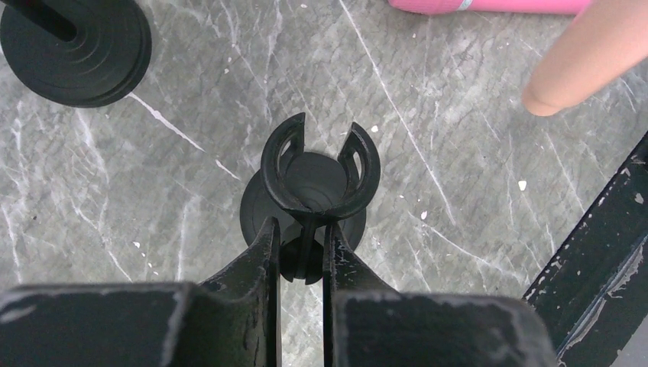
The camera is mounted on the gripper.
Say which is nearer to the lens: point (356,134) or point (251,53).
point (356,134)
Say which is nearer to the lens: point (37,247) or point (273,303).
point (273,303)
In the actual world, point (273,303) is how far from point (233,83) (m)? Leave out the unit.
0.255
